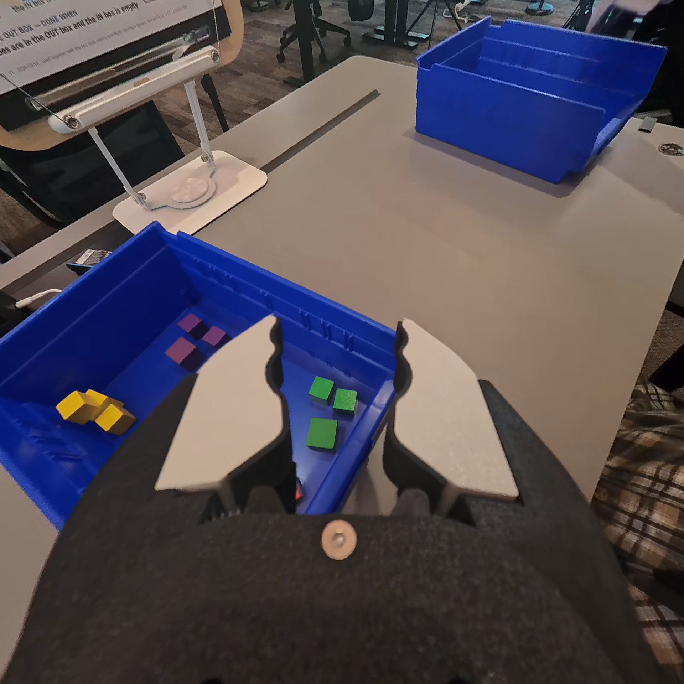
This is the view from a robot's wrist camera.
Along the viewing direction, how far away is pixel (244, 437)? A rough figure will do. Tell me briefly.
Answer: That's 3 inches.
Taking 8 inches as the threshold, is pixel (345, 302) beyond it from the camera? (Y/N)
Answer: Y.
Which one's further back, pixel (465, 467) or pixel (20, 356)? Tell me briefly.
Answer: Farther: pixel (20, 356)
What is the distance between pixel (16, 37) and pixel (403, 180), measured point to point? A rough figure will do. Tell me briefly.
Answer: About 18 inches.
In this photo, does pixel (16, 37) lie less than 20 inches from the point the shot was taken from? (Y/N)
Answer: Y.
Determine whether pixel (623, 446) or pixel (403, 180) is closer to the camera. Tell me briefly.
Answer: It's pixel (623, 446).
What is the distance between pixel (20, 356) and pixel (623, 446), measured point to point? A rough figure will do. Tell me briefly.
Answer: Estimated: 22 inches.
